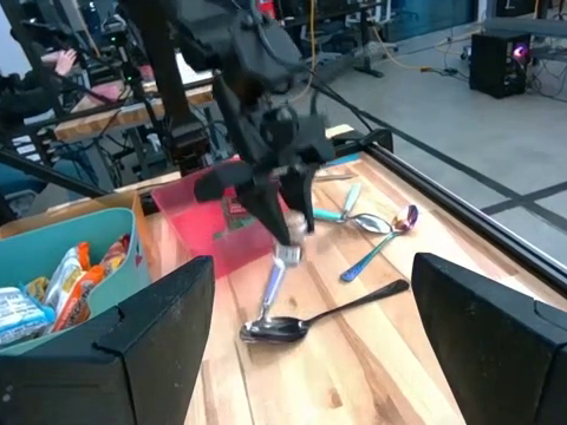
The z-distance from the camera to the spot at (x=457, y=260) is 0.50 m.
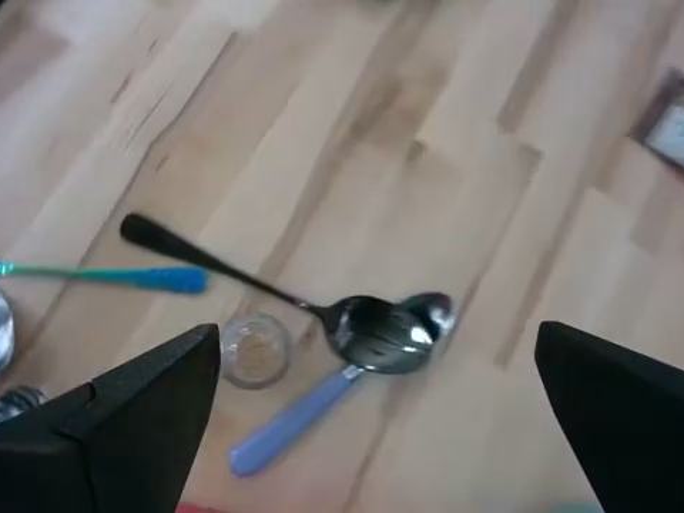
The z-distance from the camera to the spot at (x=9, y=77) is 0.28 m.
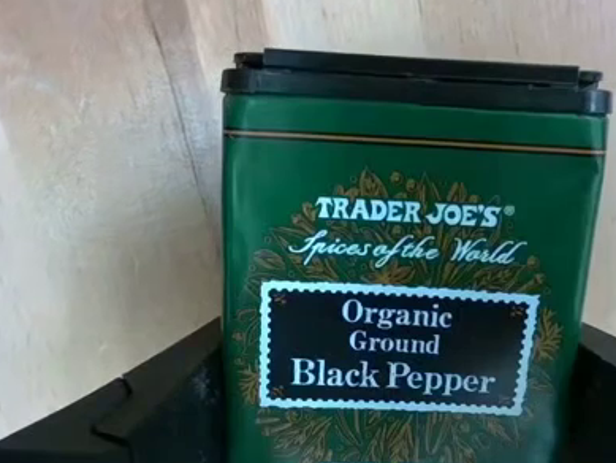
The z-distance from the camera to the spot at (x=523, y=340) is 0.08 m.
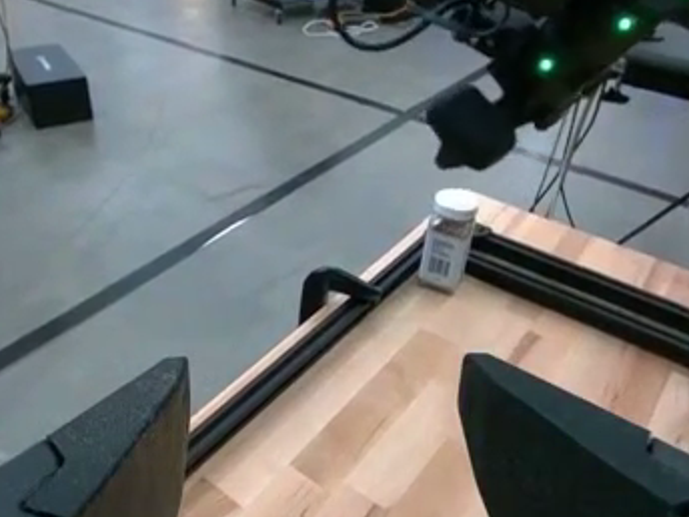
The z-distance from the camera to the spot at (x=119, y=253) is 2.20 m.
